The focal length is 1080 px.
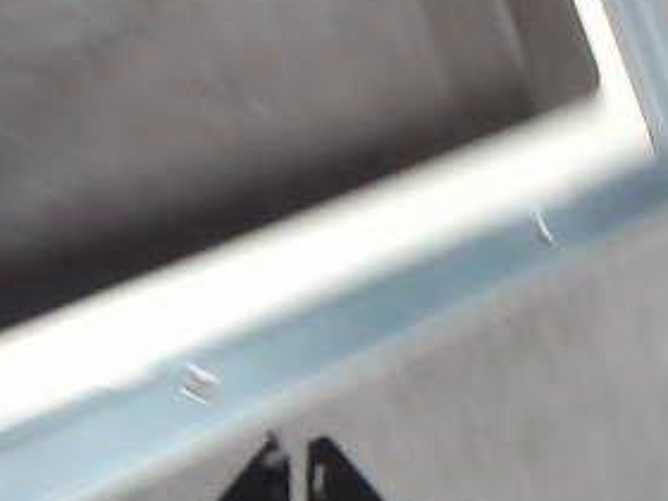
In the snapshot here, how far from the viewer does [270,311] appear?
0.274 meters

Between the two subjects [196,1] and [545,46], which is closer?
[196,1]

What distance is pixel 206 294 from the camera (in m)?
0.266

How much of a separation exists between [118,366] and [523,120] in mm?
191

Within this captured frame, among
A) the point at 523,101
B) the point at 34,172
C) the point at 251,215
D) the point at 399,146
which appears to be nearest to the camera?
the point at 34,172

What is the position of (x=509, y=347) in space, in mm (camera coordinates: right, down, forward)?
(59, 32, 367)

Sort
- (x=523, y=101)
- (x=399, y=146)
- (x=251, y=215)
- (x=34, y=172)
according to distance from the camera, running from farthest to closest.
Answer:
1. (x=523, y=101)
2. (x=399, y=146)
3. (x=251, y=215)
4. (x=34, y=172)

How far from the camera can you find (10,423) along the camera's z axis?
0.236 m

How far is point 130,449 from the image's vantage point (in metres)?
0.248

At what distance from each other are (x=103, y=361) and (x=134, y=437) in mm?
19

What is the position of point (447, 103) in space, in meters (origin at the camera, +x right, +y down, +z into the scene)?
(0.038, -0.050, 0.367)

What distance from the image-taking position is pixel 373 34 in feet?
1.164

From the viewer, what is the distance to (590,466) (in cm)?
37.8

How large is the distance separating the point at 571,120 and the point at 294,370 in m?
0.130

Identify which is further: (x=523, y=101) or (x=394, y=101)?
(x=523, y=101)

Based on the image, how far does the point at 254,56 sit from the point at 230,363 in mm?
109

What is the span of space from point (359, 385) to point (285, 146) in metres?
0.077

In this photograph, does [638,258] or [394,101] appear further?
[638,258]

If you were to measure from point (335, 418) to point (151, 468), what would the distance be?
89mm

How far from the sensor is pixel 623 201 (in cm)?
34.4

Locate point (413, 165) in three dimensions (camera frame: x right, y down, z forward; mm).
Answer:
(26, -28, 356)

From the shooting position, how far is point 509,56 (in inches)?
15.15

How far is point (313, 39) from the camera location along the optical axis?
0.343 meters
